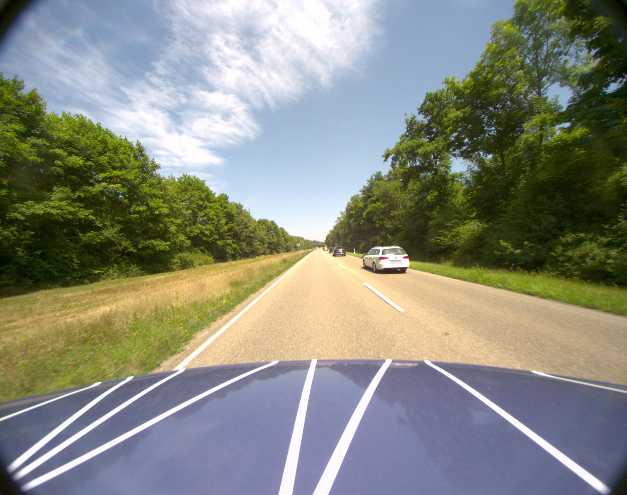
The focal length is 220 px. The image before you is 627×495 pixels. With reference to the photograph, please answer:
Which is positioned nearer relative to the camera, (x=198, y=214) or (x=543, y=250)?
(x=543, y=250)

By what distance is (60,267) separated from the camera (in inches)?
572

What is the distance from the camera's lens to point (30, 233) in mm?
14698

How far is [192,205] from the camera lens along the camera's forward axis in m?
33.8

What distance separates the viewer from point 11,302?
1049 centimetres

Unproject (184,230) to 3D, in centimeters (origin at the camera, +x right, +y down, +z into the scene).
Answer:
(-1697, -256, 2864)

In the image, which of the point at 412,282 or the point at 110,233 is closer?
the point at 412,282

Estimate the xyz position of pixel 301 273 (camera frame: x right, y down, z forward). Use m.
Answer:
(-0.88, 1.53, 14.05)

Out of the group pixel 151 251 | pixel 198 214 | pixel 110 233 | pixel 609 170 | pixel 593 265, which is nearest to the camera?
pixel 593 265

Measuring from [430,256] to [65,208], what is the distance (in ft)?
88.4

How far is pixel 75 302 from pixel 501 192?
24.4 m

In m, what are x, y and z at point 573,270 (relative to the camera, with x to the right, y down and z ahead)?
(9.50, 0.76, 8.07)

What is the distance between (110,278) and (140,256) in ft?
25.5

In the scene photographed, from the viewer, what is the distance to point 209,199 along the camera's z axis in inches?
1421

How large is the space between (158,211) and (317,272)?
689 inches

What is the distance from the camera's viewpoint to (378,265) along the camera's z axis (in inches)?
449

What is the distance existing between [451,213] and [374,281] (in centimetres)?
1064

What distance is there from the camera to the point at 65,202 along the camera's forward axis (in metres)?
16.5

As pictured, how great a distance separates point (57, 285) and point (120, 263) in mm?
4741

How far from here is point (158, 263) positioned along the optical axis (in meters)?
23.1

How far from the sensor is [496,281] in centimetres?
762

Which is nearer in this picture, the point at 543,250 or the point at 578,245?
the point at 578,245

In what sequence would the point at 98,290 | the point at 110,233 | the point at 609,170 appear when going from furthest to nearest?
the point at 110,233 → the point at 98,290 → the point at 609,170
